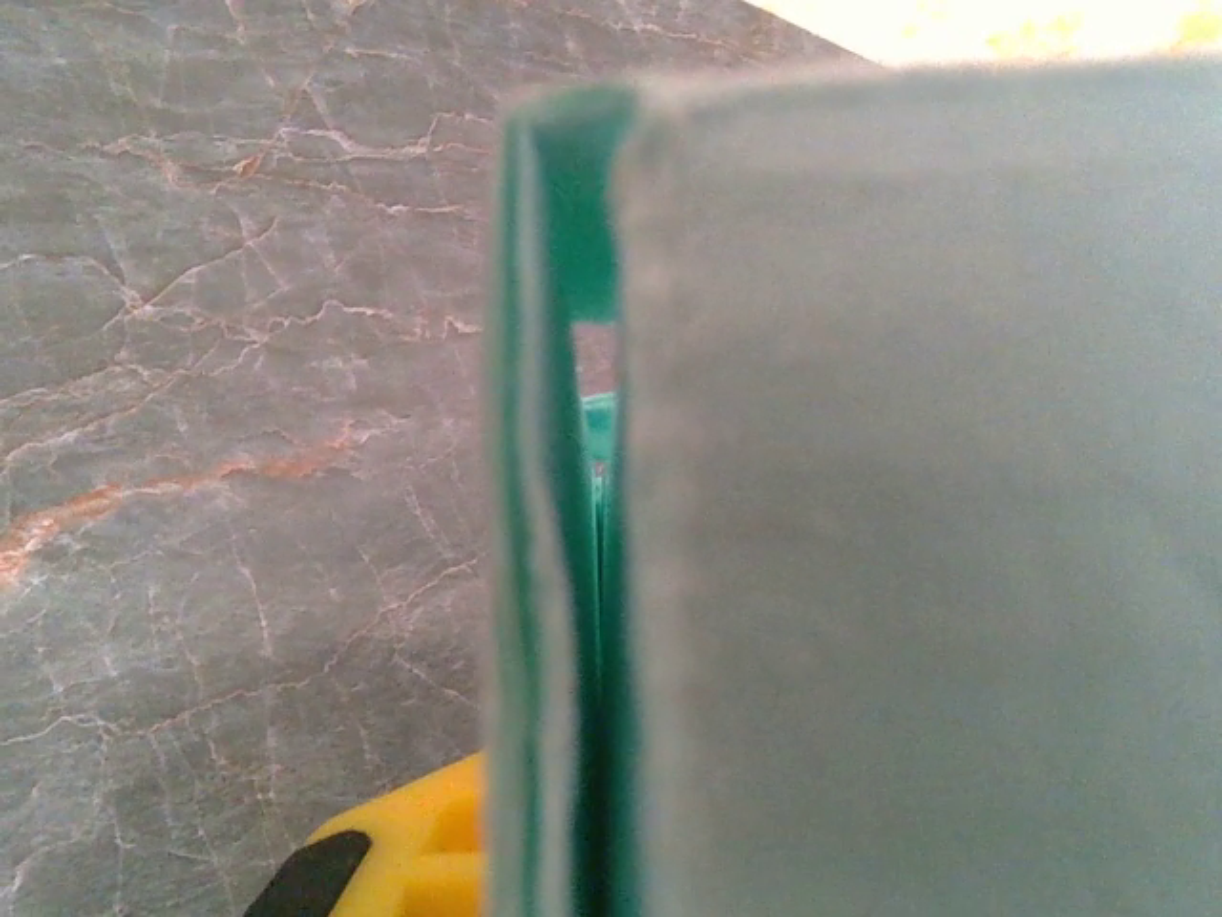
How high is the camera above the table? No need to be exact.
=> 20 centimeters.
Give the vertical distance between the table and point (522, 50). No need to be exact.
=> 0 centimeters.
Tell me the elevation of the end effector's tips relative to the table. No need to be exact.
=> 11 centimeters.
